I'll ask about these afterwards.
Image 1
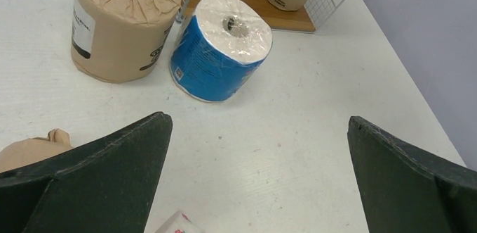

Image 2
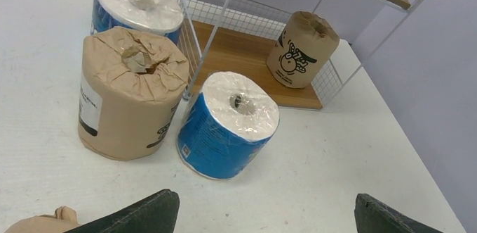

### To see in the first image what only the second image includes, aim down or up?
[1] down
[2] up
[2] up

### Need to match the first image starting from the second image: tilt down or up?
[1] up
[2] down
[2] down

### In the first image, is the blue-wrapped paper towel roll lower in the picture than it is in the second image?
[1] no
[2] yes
[1] no

